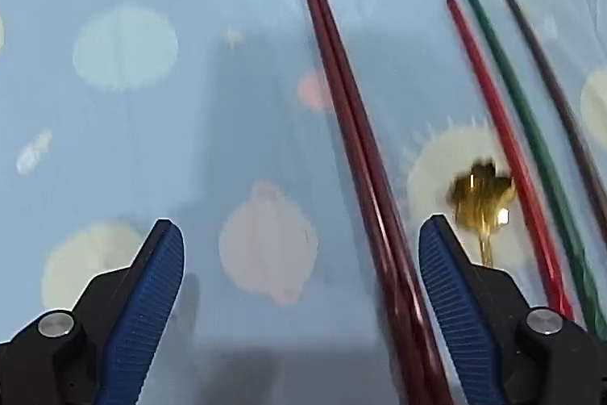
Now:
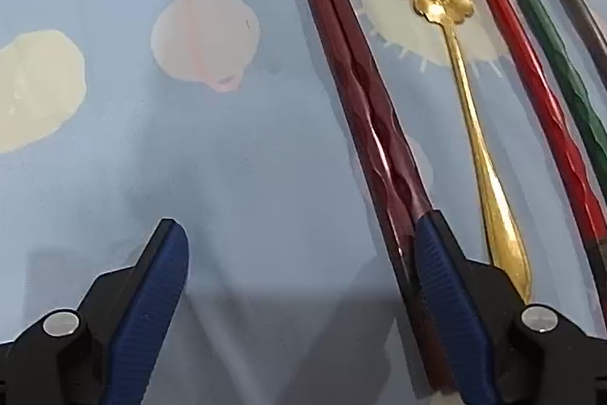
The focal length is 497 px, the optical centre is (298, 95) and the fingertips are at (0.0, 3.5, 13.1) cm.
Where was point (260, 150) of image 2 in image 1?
[315, 354]
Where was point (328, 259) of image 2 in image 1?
out of view
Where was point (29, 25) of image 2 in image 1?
[98, 214]
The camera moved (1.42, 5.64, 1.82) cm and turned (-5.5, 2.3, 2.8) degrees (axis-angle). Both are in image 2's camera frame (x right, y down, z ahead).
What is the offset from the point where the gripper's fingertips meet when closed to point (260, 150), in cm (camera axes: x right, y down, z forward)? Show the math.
Same point in image 1: (315, 354)
Lens distortion: too large to triangulate
Estimated depth ≈ 14.0 cm
Right of the camera = (x − centre x) × depth / focal length = (260 − 298) × 14.0 / 497 = -1.1 cm
Down from the camera = (y − centre y) × depth / focal length = (150 − 95) × 14.0 / 497 = 1.5 cm
Offset = (right, down, depth) − fingertips = (-1.1, 1.5, 14.0) − (0.0, 3.5, 13.1) = (-1.1, -2.0, 0.9) cm
Between the fingers? maybe
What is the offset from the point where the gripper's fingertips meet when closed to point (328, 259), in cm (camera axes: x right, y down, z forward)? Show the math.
Same point in image 1: out of view, so can't triangulate
Estimated depth ≈ 12.6 cm
Right of the camera = (x − centre x) × depth / focal length = (328 − 298) × 12.6 / 497 = 0.8 cm
Down from the camera = (y − centre y) × depth / focal length = (259 − 95) × 12.6 / 497 = 4.2 cm
Offset = (right, down, depth) − fingertips = (0.8, 4.2, 12.6) − (0.0, 3.5, 13.1) = (0.8, 0.7, -0.5) cm
Between the fingers? yes
